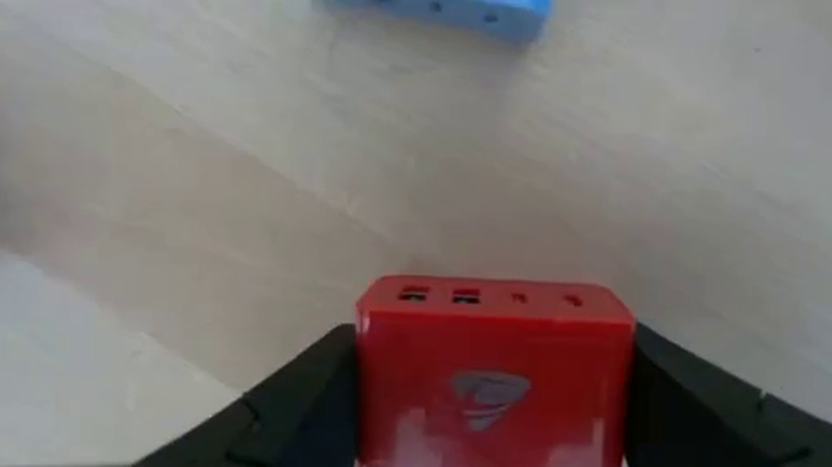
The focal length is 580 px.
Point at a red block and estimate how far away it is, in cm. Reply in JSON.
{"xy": [496, 357], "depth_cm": 9.0}
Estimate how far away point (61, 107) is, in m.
0.119
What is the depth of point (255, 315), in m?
0.122
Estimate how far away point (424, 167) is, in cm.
11.3
